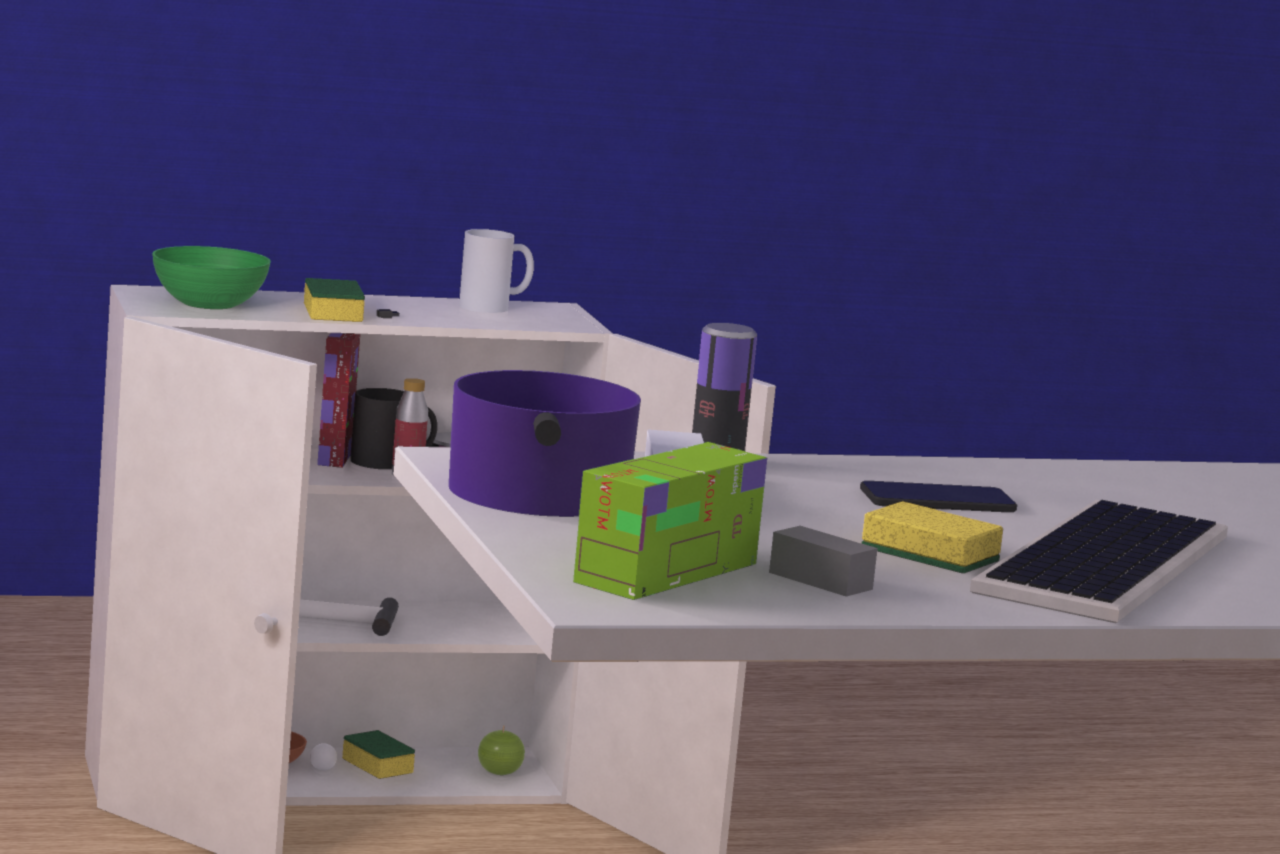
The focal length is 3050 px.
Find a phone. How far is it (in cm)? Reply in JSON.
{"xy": [939, 496], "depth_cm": 287.9}
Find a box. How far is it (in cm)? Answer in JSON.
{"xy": [669, 519], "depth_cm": 248.9}
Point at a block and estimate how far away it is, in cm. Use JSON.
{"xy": [823, 560], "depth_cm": 255.3}
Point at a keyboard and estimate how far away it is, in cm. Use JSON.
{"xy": [1101, 560], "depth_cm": 266.8}
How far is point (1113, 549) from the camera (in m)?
2.710
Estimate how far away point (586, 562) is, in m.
2.495
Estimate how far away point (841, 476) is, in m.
2.956
